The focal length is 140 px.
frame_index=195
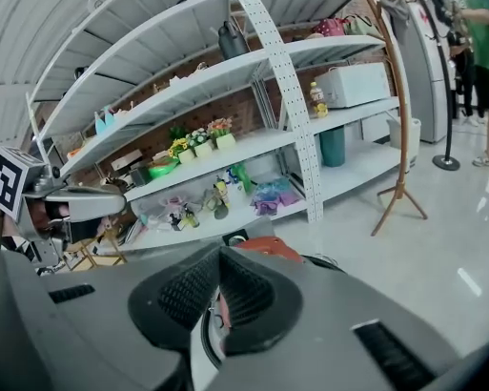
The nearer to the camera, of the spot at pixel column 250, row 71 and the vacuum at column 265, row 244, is the vacuum at column 265, row 244.
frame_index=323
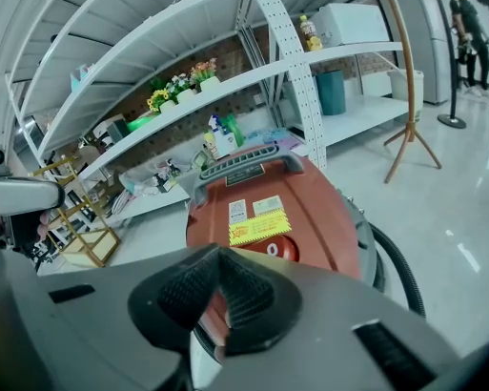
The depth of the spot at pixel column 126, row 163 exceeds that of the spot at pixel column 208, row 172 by 1102 mm.
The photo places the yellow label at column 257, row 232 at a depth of 146 mm.
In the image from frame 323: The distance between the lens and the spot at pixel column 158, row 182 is 865 mm.
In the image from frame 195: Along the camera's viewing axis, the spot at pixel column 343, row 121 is 669 mm out.
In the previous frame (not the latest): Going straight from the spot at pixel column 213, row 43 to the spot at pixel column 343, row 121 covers 1125 mm.
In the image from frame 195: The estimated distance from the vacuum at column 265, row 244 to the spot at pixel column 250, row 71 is 911 mm.
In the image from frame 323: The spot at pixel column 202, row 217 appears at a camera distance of 183 mm.
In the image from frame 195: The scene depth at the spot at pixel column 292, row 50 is 477 mm.
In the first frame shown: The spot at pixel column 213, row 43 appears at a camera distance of 767 mm.
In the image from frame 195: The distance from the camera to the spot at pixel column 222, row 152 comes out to 834 mm.
